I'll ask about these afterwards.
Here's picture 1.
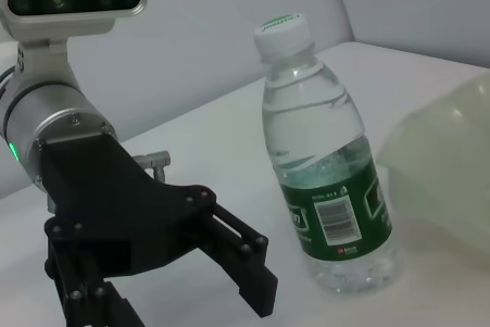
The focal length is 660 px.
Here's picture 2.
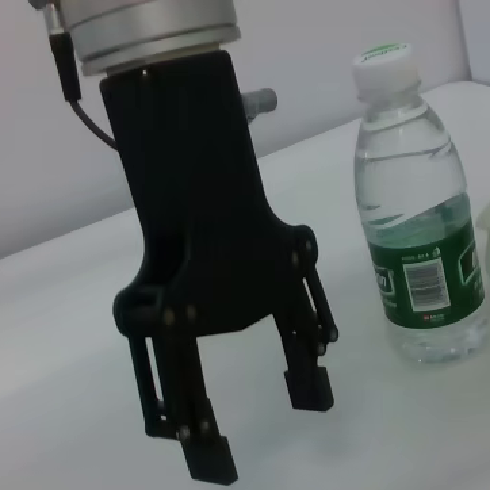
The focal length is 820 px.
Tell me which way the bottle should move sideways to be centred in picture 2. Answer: left
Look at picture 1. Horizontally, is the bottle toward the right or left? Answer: right
